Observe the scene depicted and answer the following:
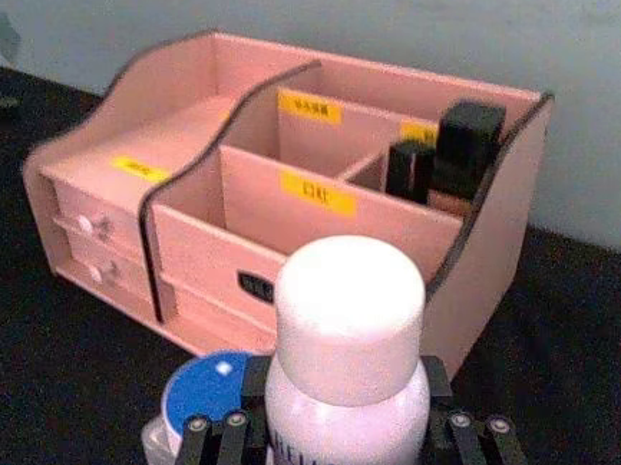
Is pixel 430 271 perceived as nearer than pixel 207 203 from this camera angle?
Yes

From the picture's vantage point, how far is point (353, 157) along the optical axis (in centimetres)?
36.4

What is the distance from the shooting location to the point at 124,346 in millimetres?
352

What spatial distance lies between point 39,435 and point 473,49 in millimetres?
392

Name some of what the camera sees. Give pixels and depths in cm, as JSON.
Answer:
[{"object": "bottle", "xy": [347, 350], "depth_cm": 11.6}, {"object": "jar", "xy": [207, 395], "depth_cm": 24.9}]

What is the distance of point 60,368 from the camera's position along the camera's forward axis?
0.338m

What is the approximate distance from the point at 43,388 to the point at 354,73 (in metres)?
0.280

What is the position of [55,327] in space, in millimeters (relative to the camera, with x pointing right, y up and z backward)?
(-163, -61, -366)

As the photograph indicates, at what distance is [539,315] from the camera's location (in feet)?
1.210

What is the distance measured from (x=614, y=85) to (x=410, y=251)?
0.732 feet

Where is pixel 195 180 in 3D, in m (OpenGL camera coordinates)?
(-0.068, 0.032, -0.337)

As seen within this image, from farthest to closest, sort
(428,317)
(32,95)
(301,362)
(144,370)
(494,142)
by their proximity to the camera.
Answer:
(32,95) → (144,370) → (494,142) → (428,317) → (301,362)

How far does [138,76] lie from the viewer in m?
0.412

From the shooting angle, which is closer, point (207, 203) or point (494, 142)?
point (494, 142)

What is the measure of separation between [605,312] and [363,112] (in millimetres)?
207

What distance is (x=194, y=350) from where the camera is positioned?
0.343 metres

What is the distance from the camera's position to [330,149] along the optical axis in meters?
0.373

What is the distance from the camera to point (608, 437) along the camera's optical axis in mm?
292
